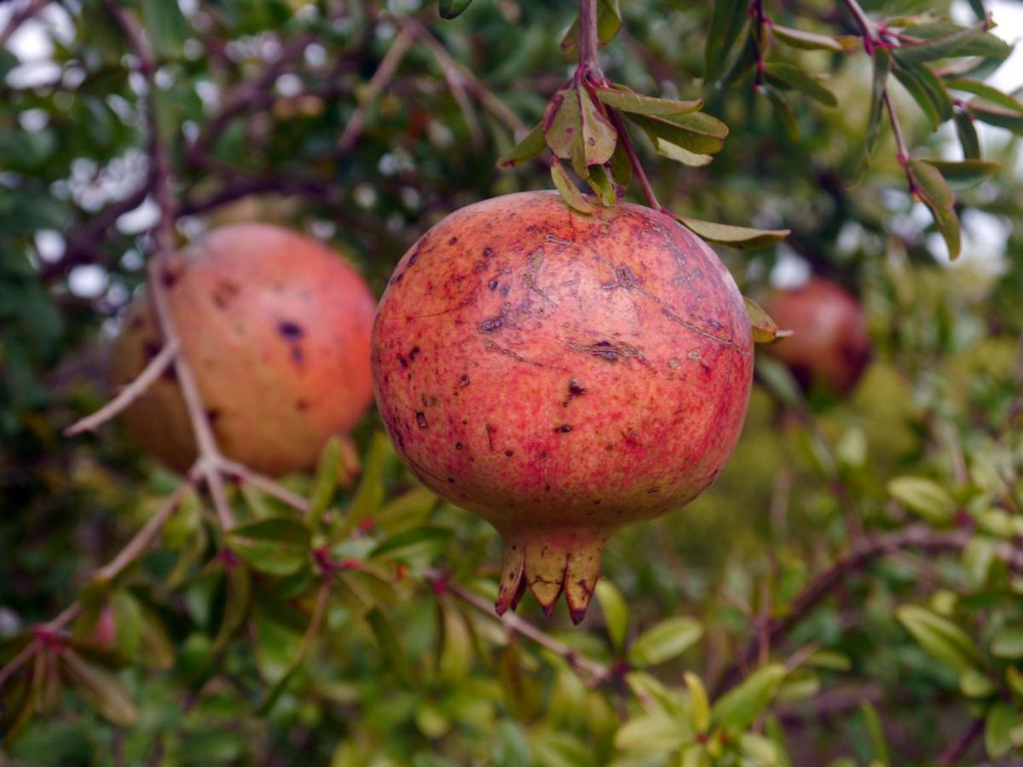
<question>Please report the distance between the lens and pixel (251, 410). Answer in a sentence.</question>
<answer>Relative to the camera, pixel (251, 410) sits at a depth of 19.6 inches.</answer>
<question>Please report the distance between the lens and the green leaf at (733, 233). Answer in a sentence.</question>
<answer>Relative to the camera, the green leaf at (733, 233) sits at a depth of 14.1 inches.</answer>
<question>Please report the distance between the lens and the ripe red pomegranate at (563, 377). Answer in a sentence.</question>
<answer>Relative to the camera, the ripe red pomegranate at (563, 377) sits at a depth of 12.9 inches.</answer>
